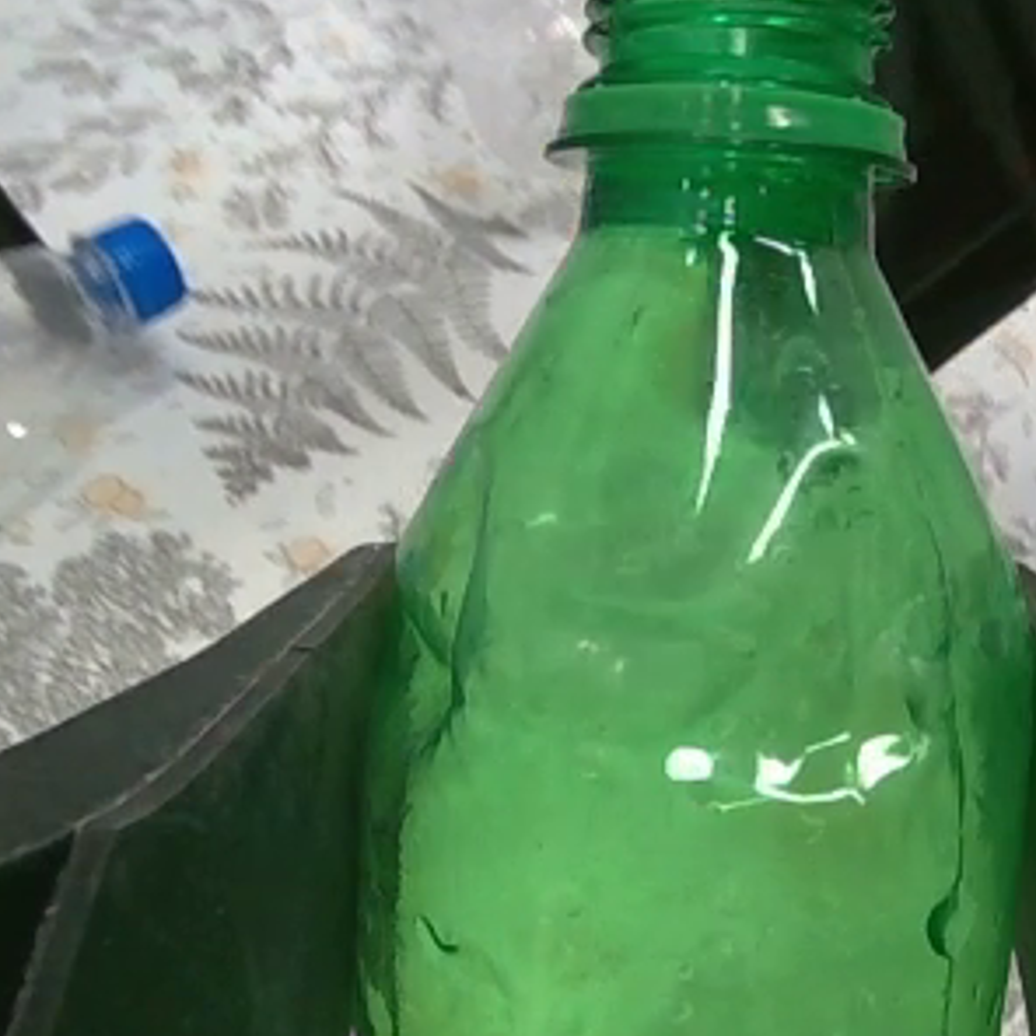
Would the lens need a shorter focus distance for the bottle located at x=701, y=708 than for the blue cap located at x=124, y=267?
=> Yes.
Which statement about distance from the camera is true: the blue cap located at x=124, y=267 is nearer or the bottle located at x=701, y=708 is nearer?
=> The bottle is nearer.
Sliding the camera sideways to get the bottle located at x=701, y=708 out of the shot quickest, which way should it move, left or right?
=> Left.
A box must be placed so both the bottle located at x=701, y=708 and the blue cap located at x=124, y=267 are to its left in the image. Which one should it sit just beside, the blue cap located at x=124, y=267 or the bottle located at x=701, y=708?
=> The bottle.
